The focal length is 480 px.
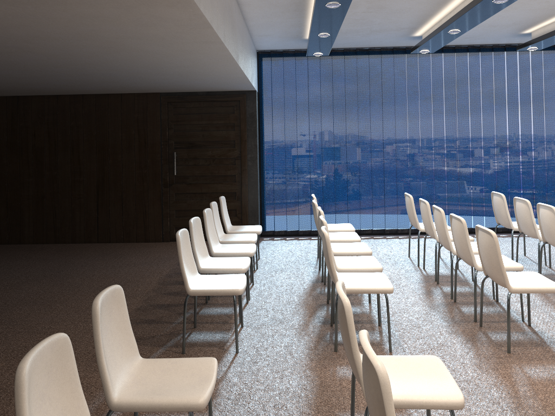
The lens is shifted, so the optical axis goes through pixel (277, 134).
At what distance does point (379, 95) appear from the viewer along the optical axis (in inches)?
313

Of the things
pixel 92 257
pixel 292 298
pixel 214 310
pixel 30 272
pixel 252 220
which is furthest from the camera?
pixel 252 220

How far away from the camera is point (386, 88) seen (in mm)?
7936

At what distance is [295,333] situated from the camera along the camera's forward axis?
3974mm

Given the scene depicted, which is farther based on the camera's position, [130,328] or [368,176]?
[368,176]

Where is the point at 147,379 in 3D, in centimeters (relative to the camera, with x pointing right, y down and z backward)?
(-64, 121, -234)

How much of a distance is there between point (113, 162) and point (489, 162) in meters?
6.21

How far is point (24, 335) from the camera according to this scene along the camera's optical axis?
13.3ft

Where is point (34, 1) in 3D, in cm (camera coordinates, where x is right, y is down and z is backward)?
(-142, -78, -278)

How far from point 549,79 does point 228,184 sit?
18.3ft

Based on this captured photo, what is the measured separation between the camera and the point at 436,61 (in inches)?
312

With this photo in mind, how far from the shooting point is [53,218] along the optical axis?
308 inches

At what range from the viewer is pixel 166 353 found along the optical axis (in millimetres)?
3643

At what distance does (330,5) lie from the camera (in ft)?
14.9

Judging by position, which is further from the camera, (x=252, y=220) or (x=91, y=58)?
(x=252, y=220)

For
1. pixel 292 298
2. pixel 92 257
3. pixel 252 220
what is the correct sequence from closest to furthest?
pixel 292 298 < pixel 92 257 < pixel 252 220

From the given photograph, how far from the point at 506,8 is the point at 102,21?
4.69m

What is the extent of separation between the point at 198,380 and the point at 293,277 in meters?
3.39

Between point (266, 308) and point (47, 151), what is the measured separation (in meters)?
5.12

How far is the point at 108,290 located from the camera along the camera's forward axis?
236 centimetres

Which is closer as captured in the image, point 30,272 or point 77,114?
point 30,272

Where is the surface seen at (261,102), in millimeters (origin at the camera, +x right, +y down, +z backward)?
(-269, -548, -7985)

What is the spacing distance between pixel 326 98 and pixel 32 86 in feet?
14.6
